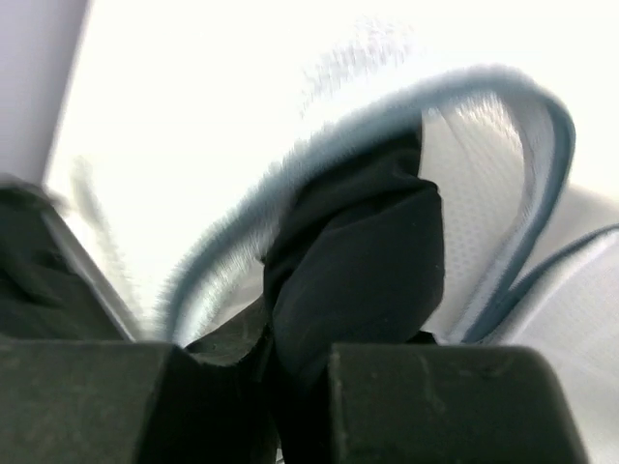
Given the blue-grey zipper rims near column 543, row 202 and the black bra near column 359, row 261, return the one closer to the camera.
The black bra
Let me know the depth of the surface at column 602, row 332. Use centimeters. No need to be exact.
16 centimeters
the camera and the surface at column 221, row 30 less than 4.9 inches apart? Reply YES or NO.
NO
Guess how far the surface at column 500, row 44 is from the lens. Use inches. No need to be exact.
7 inches
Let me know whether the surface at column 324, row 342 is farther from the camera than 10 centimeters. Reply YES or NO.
NO
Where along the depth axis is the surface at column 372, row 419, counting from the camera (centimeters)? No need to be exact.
3 centimeters
